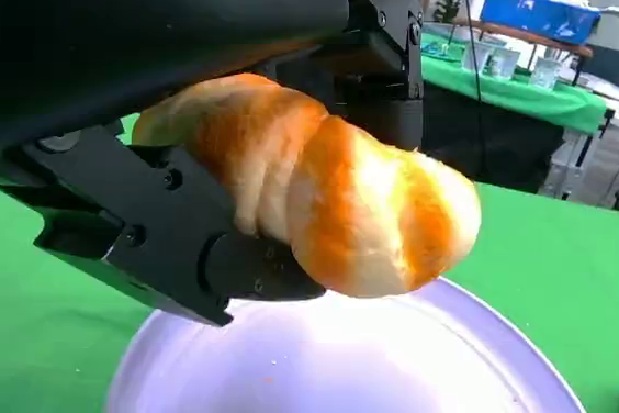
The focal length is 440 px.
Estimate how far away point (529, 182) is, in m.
0.89
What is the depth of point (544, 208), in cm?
47.1
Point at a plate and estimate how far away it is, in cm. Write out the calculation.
Location: (330, 369)
Endpoints: (128, 345), (533, 345)
Span in the image = 533 - 128 = 405 px
True span ~ 18.7 cm
Depth = focal length * true span / span in the image = 440 * 18.7 / 405 = 20.3 cm
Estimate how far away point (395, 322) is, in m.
0.24
